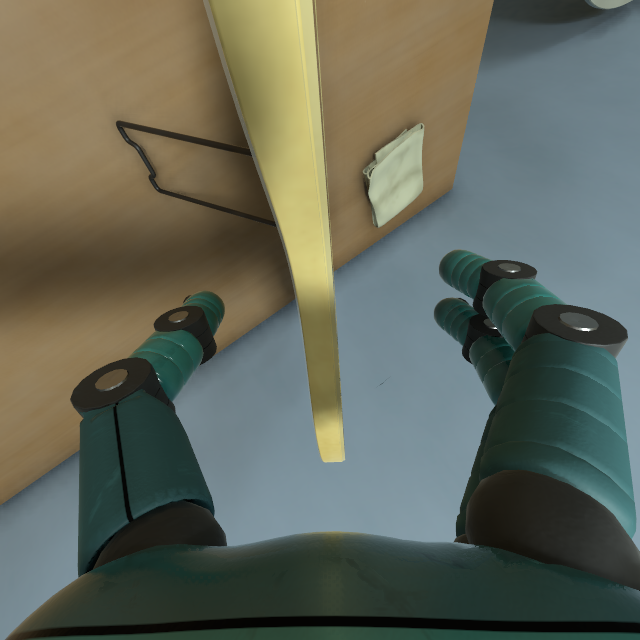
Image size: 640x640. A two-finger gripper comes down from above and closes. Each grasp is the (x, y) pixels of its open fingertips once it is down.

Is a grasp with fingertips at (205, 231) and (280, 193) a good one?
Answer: Yes

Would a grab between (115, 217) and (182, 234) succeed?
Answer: No

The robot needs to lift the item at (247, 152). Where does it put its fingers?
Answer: [[192, 111], [248, 233]]

